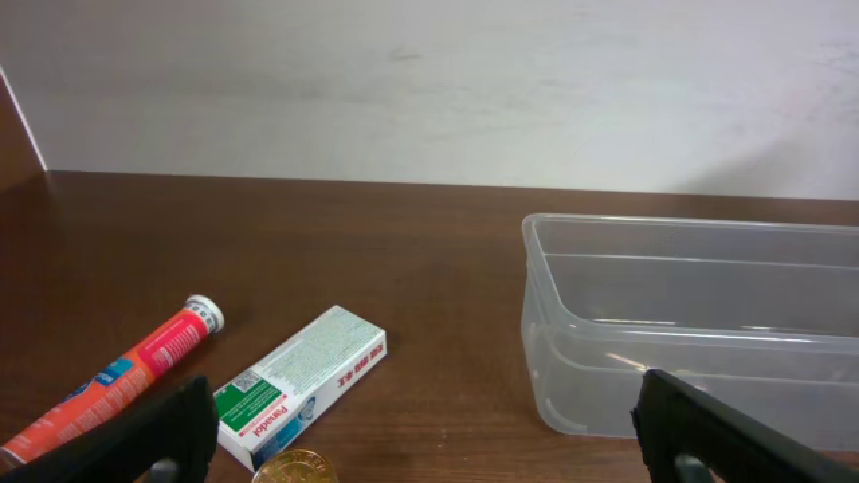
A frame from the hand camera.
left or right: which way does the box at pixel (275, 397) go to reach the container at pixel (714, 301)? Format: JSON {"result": "right"}
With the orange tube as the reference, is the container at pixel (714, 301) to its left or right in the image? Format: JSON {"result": "right"}
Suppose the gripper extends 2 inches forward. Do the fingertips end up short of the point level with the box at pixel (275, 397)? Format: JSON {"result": true}
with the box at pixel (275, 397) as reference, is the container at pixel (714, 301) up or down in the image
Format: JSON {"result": "up"}
